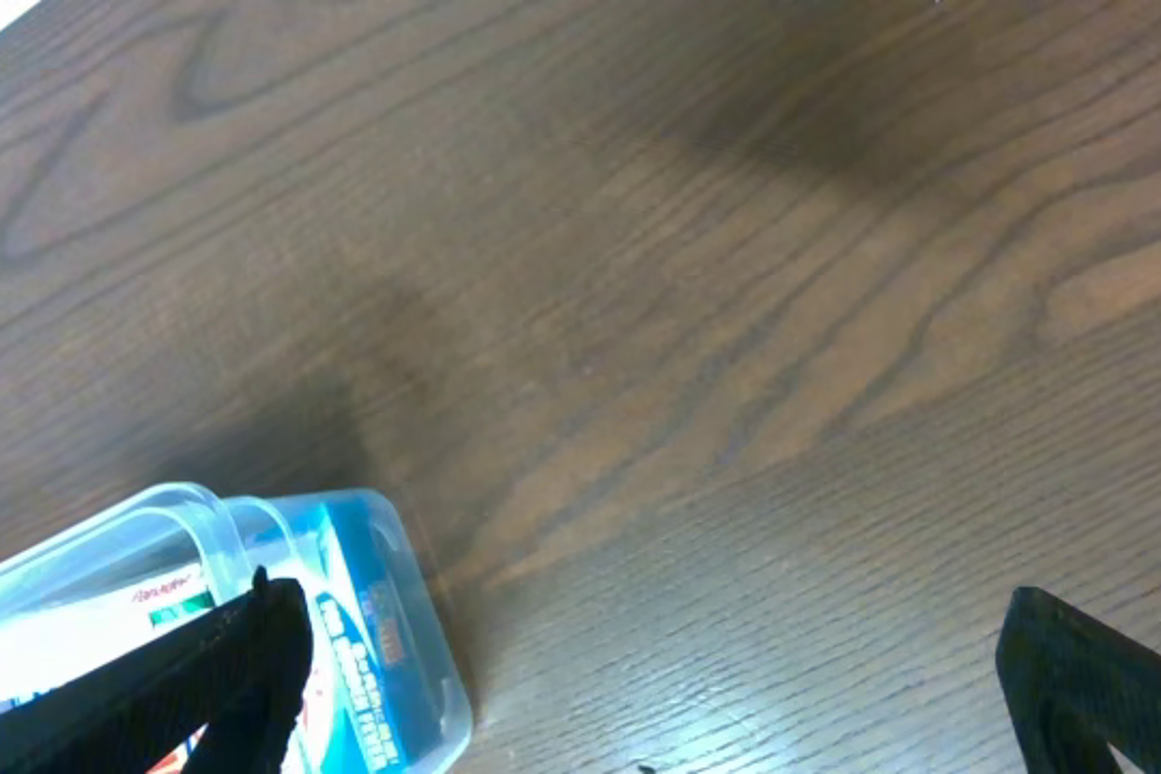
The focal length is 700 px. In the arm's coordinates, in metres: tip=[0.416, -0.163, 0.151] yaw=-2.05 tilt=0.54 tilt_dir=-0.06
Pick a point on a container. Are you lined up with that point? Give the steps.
Container: at (132, 572)
Spot straight below the gripper: (760, 508)
Offset right in the picture ≈ -0.193 m
Offset up in the picture ≈ -0.019 m
Picture right, in the arm's axes = (cos(yaw), sin(yaw)) = (cos(-2.05), sin(-2.05)) = (-0.461, -0.887)
Picture up, in the arm's axes = (-sin(yaw), cos(yaw)) = (0.887, -0.461)
Move = offset right × picture right + offset up × picture up = -0.193 × (-0.461, -0.887) + (-0.019) × (0.887, -0.461) = (0.072, 0.180) m
New position = tip + move = (0.416, -0.163) + (0.072, 0.180) = (0.488, 0.017) m
Distance to move = √(0.072² + 0.180²) = 0.194 m
Lined up (within 0.02 m)? 0.194 ≥ 0.02, so no
